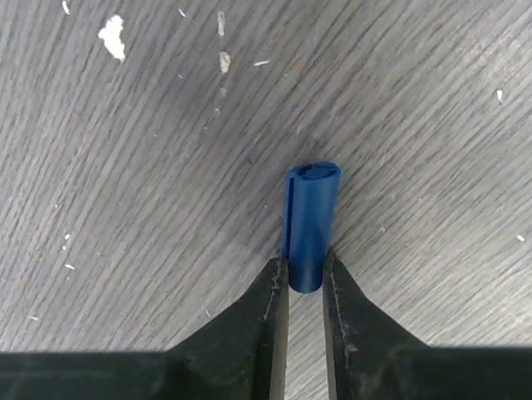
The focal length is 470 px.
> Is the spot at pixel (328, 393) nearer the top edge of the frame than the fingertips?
No
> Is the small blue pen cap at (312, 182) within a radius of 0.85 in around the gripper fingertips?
No
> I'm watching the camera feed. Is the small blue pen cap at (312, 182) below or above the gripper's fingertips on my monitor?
Above
